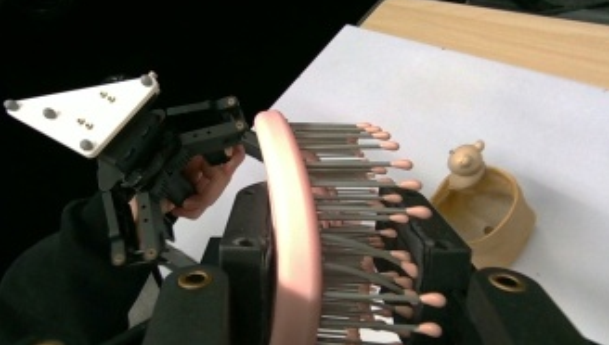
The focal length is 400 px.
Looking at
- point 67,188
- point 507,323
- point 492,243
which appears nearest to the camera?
point 507,323

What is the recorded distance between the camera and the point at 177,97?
1.23 metres

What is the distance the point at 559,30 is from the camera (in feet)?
1.64

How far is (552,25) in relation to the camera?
0.51 metres

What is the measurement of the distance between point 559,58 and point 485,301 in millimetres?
511

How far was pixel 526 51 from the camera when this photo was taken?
0.51m

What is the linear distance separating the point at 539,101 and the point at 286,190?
0.44m

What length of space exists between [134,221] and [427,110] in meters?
0.37

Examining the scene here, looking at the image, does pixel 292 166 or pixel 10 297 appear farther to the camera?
pixel 10 297

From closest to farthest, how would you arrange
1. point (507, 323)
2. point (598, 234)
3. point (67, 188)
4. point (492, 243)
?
1. point (507, 323)
2. point (492, 243)
3. point (598, 234)
4. point (67, 188)

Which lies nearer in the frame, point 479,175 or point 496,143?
point 479,175

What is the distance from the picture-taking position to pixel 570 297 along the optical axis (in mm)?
334

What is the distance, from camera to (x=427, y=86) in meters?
0.53

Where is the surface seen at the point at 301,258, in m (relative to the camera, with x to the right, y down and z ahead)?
(-0.001, 0.016, 0.075)

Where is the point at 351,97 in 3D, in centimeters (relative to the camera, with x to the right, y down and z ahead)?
(6.7, -10.7, 58.4)

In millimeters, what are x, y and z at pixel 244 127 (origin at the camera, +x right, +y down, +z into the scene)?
(-43, -32, 288)

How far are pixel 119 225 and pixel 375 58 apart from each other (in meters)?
0.46

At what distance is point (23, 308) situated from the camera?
0.33 metres

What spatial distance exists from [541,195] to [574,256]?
6.4 cm

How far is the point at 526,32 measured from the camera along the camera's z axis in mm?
521

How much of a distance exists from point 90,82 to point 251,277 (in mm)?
1171

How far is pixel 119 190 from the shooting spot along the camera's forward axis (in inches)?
10.92

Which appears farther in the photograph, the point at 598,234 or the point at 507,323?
the point at 598,234
